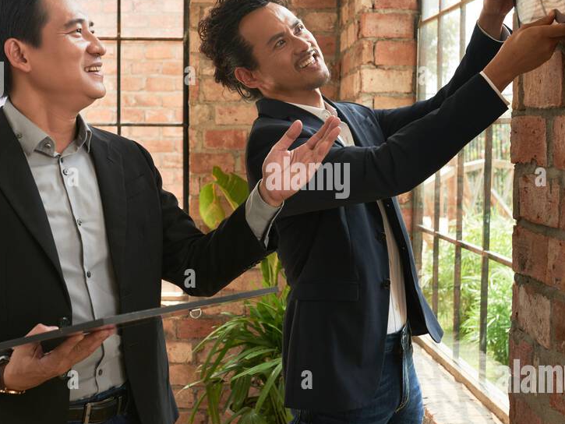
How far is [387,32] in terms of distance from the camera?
11.1 ft

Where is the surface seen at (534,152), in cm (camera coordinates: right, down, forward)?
(43, -10, 146)

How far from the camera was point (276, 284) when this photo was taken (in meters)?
3.46

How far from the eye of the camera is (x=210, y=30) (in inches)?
74.3

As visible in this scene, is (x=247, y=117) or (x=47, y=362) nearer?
(x=47, y=362)

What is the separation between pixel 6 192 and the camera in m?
1.47

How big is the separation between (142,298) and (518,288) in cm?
68

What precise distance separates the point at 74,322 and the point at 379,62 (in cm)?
218

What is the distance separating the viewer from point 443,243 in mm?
3021

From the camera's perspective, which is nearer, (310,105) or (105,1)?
(310,105)

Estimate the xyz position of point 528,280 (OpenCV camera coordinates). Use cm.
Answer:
(43, 12, 150)

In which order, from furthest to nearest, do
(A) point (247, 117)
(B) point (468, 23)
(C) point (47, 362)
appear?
(A) point (247, 117)
(B) point (468, 23)
(C) point (47, 362)

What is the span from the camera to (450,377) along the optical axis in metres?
2.83

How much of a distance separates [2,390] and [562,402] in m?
0.89

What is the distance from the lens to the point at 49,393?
1.44 metres

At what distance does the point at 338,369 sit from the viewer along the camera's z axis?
5.24 feet

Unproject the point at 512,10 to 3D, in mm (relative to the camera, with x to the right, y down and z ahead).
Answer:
(474, -415, 1769)

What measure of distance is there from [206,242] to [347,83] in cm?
223

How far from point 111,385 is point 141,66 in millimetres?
2823

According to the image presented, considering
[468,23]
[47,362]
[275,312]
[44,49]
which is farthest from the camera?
[275,312]

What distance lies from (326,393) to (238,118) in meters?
2.52

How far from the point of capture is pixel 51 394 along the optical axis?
1440mm

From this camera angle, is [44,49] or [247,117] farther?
[247,117]
